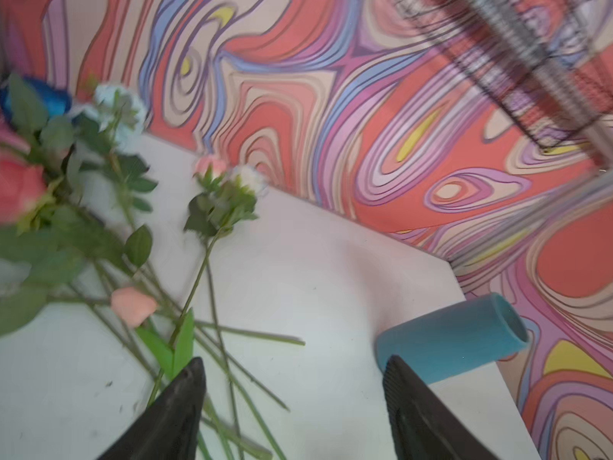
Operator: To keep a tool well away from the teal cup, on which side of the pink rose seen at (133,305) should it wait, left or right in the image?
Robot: left
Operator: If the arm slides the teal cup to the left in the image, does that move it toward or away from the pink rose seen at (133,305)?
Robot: toward
